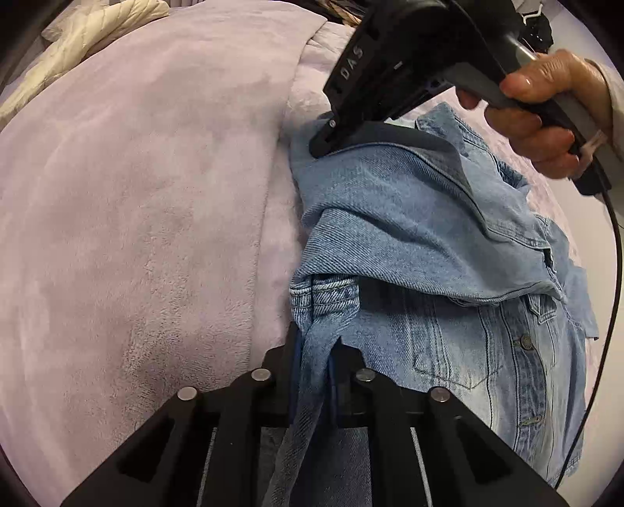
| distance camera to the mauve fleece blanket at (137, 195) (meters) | 0.11 |
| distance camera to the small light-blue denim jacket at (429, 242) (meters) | 0.12 |
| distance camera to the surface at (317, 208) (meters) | 0.12 |
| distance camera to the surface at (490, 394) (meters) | 0.13 |
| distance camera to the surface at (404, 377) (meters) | 0.12 |
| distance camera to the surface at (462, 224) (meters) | 0.14 |
